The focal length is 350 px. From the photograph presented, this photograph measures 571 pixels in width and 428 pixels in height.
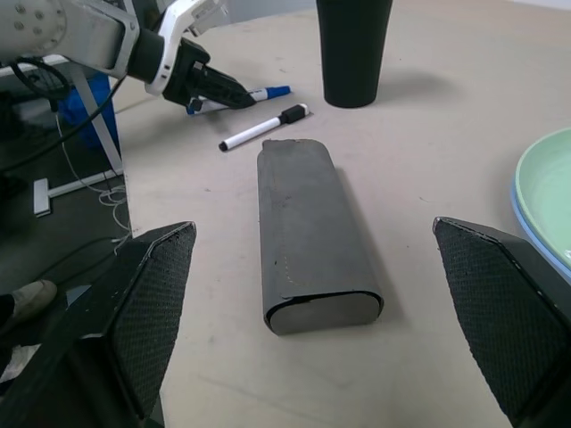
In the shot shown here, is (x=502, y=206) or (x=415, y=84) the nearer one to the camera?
(x=502, y=206)

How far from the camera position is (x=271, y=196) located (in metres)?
0.236

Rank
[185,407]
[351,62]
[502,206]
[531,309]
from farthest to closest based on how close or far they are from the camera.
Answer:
[351,62], [502,206], [185,407], [531,309]

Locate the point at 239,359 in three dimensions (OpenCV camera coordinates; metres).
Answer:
(-0.022, 0.077, 0.185)

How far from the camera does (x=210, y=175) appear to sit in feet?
1.031

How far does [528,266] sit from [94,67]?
0.371 meters

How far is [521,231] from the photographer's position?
229 millimetres

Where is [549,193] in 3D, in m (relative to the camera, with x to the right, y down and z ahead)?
(0.186, -0.014, 0.242)

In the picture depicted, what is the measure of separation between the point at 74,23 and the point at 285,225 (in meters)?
0.259

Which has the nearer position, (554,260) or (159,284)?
(159,284)

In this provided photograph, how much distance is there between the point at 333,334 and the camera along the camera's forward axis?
0.629ft

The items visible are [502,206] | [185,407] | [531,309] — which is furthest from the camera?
[502,206]

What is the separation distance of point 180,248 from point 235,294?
0.432 feet

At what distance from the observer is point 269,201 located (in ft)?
0.767

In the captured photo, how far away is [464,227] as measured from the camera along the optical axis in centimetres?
8.9

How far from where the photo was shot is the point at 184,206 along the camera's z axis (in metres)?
0.284

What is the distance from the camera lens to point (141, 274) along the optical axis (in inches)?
2.65

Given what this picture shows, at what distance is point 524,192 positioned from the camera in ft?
0.770

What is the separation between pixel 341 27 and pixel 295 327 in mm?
288

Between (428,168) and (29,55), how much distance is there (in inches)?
13.69

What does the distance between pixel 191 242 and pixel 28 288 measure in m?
1.341

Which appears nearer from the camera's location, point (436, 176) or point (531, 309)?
point (531, 309)

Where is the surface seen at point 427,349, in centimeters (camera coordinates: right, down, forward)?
(7.5, 7.0, 18.0)
